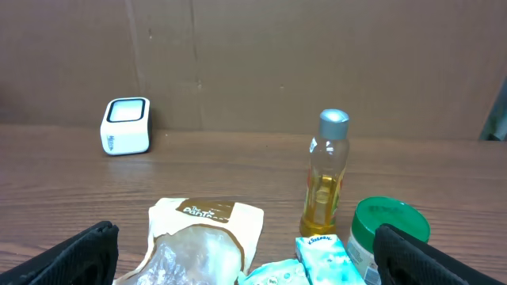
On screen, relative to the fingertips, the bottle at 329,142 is higher.
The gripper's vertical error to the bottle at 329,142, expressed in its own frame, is 0.05 meters down.
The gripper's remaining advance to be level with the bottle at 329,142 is 0.18 meters.
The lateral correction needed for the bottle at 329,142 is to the right.
